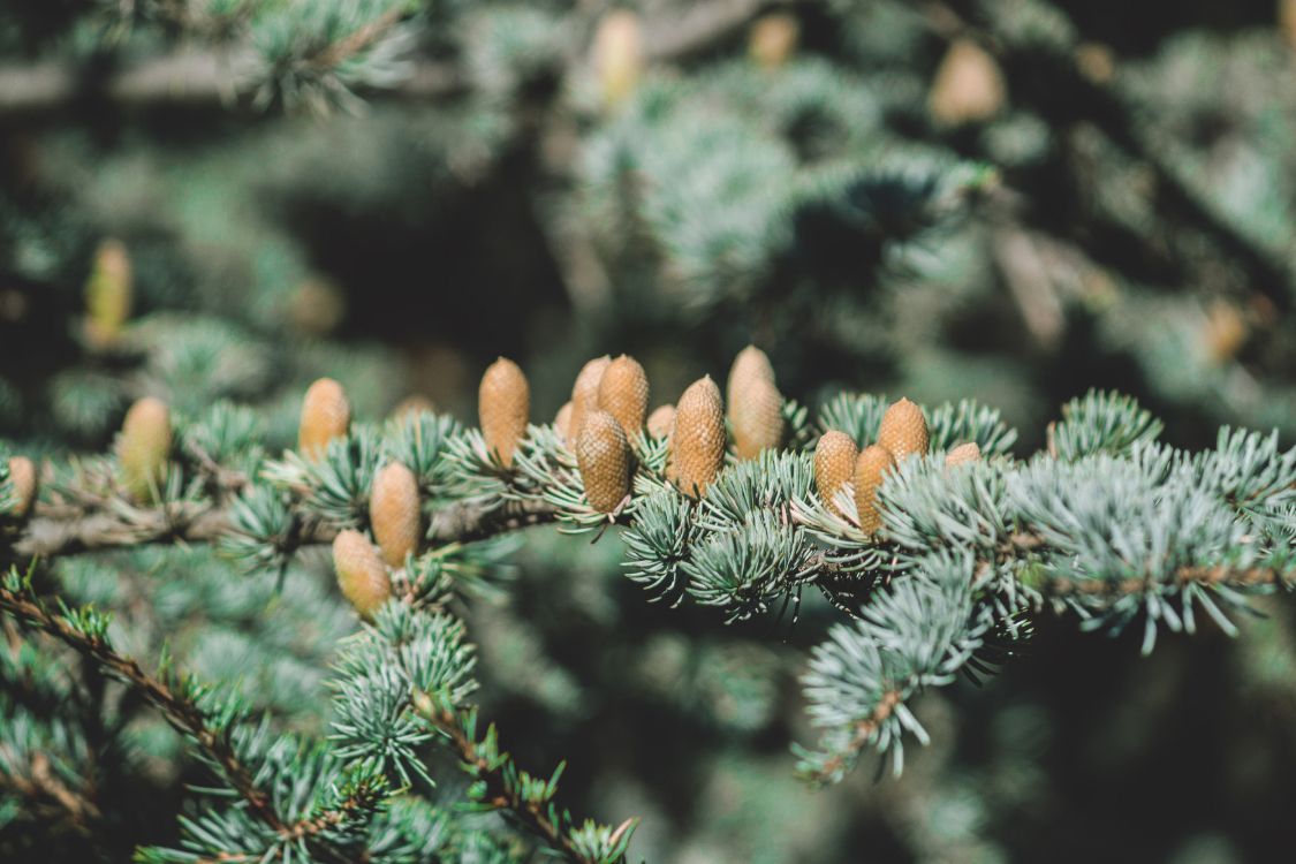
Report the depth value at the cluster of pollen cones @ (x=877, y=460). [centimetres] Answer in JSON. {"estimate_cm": 36.5}
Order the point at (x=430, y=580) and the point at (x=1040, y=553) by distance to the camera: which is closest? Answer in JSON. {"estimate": "point at (x=1040, y=553)"}
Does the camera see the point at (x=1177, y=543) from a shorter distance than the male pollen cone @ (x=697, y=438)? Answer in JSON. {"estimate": true}
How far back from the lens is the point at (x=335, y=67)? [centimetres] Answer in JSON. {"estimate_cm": 54.4}
